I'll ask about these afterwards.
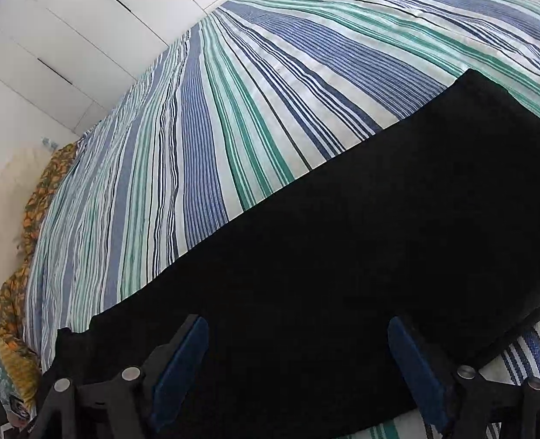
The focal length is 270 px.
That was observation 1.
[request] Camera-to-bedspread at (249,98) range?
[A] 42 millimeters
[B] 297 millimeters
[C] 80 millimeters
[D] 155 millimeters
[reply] B
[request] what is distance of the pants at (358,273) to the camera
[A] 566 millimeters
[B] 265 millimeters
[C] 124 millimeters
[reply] C
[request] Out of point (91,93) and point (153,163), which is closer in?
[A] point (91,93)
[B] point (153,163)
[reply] B
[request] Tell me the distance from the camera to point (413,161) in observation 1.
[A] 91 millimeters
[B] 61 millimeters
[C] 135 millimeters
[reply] C
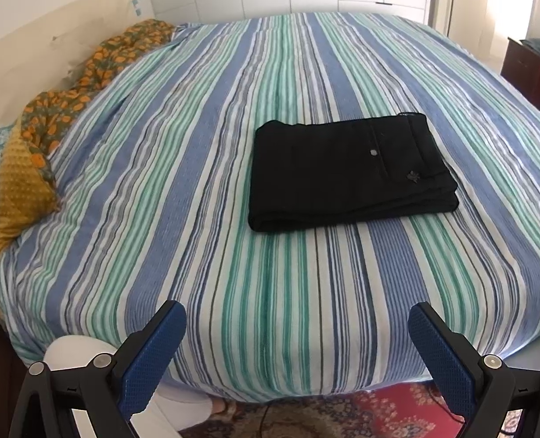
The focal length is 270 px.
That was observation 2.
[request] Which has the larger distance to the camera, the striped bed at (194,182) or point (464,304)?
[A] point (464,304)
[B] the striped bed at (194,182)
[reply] B
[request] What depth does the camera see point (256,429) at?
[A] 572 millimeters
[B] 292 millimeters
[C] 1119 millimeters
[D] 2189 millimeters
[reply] A
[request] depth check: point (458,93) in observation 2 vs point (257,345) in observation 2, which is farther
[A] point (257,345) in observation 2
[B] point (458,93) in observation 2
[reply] B
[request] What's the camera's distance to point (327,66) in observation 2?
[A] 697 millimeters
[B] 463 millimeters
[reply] A
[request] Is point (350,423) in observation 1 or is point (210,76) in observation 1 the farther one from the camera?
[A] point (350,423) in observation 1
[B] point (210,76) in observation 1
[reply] B
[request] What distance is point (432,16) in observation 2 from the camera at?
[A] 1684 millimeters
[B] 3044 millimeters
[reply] A
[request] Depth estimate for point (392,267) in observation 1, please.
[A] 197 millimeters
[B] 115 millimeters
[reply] B
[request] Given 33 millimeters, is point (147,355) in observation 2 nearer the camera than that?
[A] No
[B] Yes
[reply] A
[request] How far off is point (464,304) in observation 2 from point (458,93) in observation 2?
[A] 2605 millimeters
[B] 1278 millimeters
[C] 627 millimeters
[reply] C
